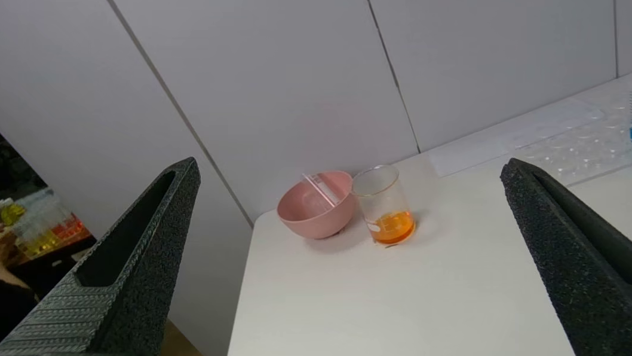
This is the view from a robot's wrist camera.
Compared with the spot at pixel (459, 273), is the spot at pixel (586, 142) closer to the camera?
Answer: No
Quick one: depth of the spot at pixel (564, 55) (millimetres)? Number only.
Answer: 709
How far into the scene is the spot at pixel (470, 136), counting from the camera (millimetres)? Number only.
Answer: 746
i need the depth for the spot at pixel (466, 84)
(in millimetres) Number only.
Answer: 738
Estimate depth: the spot at pixel (316, 184). (in millimetres) Number only.
Answer: 749
